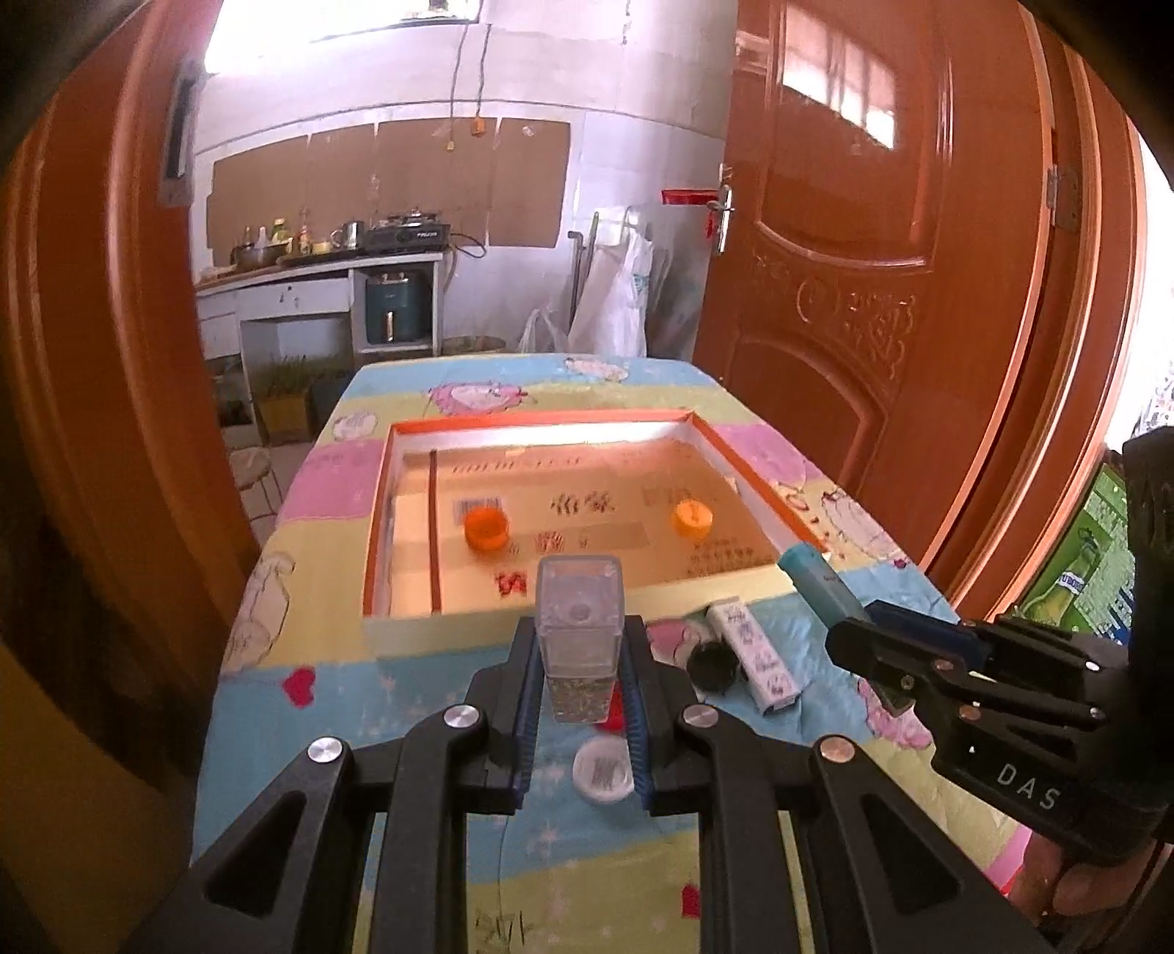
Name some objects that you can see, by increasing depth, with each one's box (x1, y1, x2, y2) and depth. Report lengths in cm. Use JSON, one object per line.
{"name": "white round lid", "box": [572, 733, 634, 804], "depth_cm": 17.8}
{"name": "white small box", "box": [707, 597, 801, 715], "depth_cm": 21.6}
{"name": "black round cap", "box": [685, 640, 740, 693], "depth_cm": 23.0}
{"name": "orange bottle cap", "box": [463, 506, 508, 553], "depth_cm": 29.2}
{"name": "orange bottle cap", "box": [673, 499, 713, 542], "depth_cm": 32.6}
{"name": "metal pot", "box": [232, 244, 288, 272], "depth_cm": 117.7}
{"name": "black gas stove", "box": [363, 210, 451, 254], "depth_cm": 127.5}
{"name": "white plastic bag", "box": [517, 308, 568, 353], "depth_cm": 132.3}
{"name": "brown cardboard sheet", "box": [306, 124, 376, 241], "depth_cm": 141.3}
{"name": "white plastic bag", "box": [567, 229, 653, 357], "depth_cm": 143.0}
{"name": "brown cardboard sheet", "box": [375, 117, 497, 242], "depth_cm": 147.6}
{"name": "brown cardboard sheet", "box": [489, 119, 570, 247], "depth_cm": 156.0}

